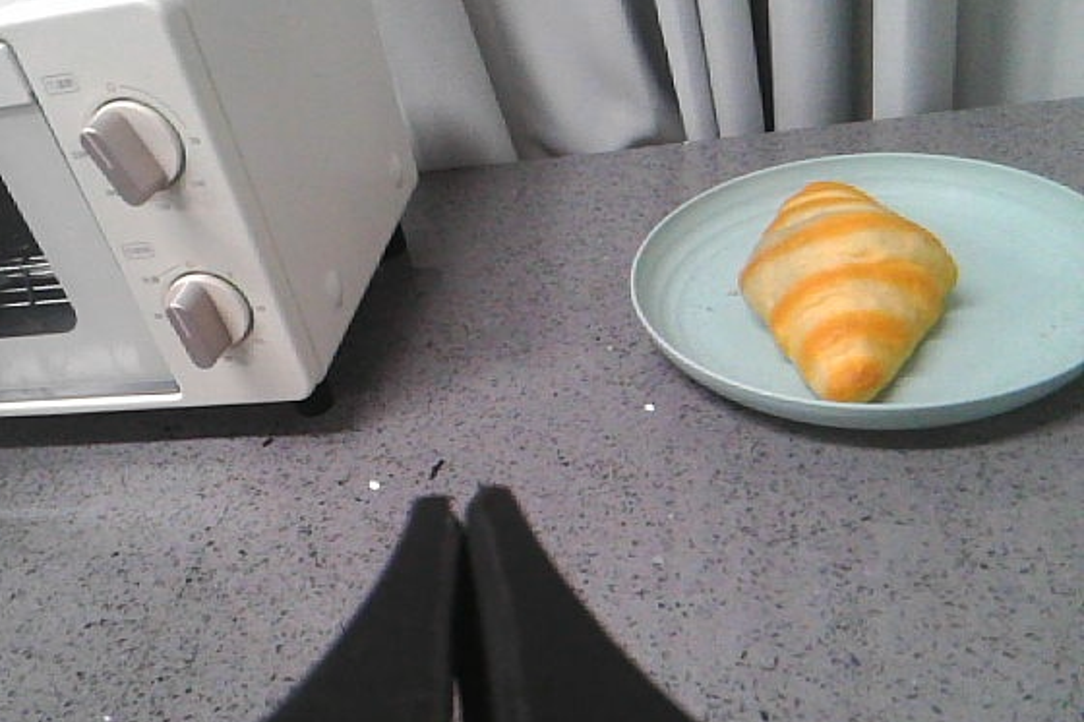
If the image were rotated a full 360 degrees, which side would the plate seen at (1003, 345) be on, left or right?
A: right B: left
A
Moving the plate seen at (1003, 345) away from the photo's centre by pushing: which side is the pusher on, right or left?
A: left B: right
A
